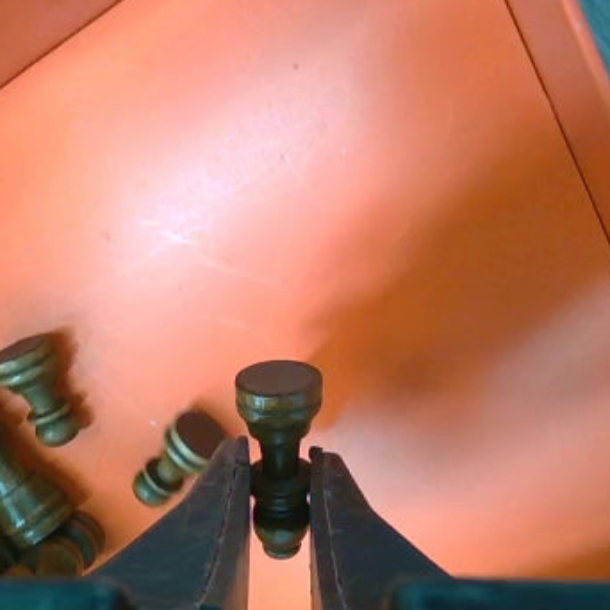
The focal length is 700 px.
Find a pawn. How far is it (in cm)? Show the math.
Pixel: (195, 434)
Edge pixels: (146, 505), (208, 416)
Size in pixels = sqrt((208 - 146)^2 + (505 - 416)^2) = 108 px
Real size ≈ 2.9 cm
Distance = focal length * real size / size in pixels = 700 * 2.9 / 108 = 18.8 cm
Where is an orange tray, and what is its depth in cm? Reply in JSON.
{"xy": [204, 163], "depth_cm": 15.7}
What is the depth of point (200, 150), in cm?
15.6
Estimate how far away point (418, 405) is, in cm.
17.0
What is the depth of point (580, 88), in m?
0.103
